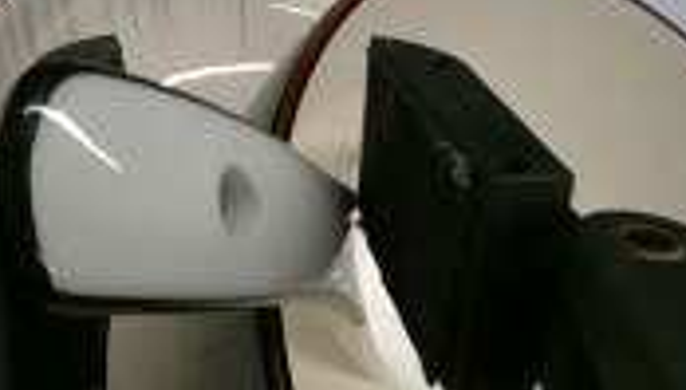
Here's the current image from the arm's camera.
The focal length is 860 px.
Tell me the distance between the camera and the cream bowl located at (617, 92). 15.5 cm.
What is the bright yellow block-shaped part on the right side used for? The block-shaped part on the right is black rather than yellow, and it looks like part of the gripper.
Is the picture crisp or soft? The picture is soft and somewhat blurry, with little fine detail.
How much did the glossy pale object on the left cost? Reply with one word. Unknown
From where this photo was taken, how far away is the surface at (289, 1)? 19.1 cm.
